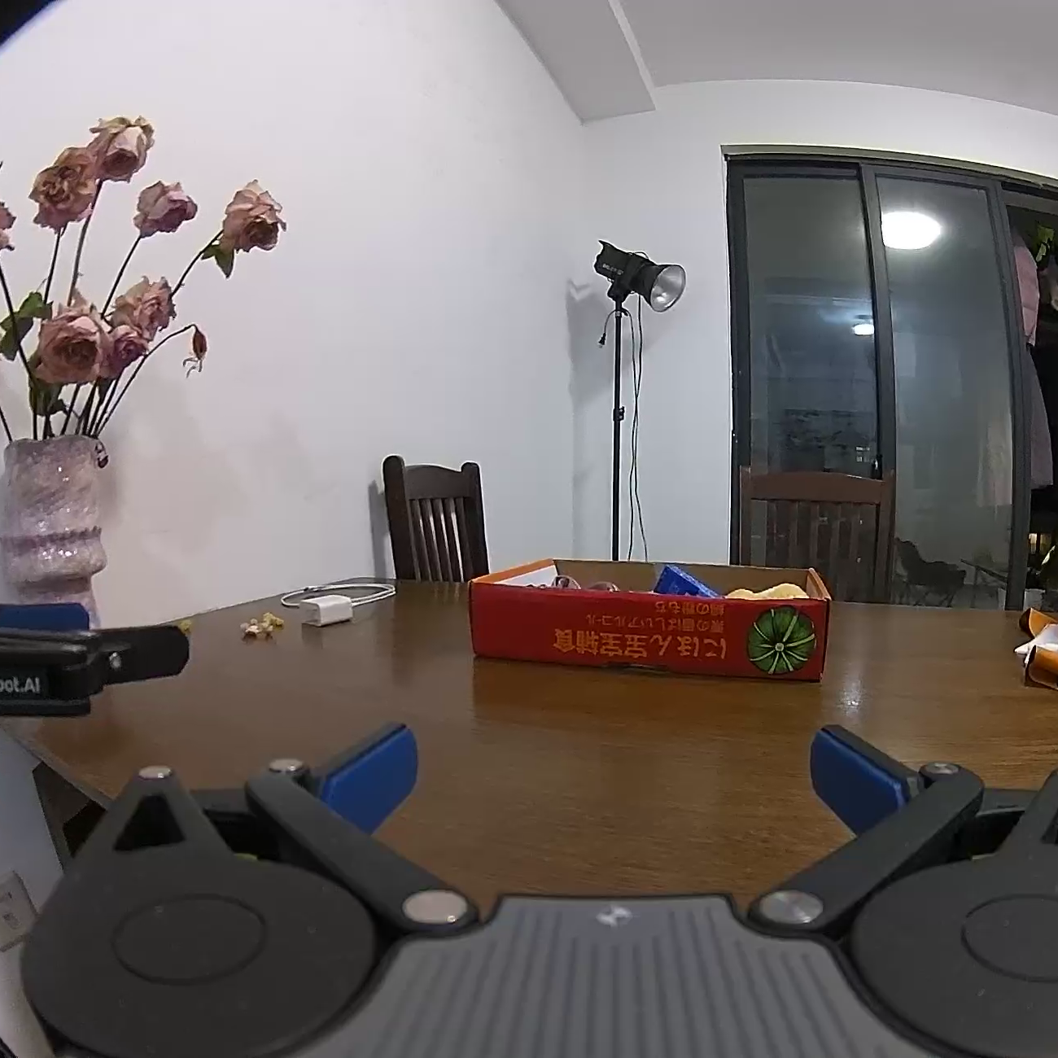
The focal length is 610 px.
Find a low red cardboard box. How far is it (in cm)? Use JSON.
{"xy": [522, 618], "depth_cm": 54.5}
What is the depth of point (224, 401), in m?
0.738
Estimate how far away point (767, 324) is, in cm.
215.0
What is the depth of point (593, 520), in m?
2.296
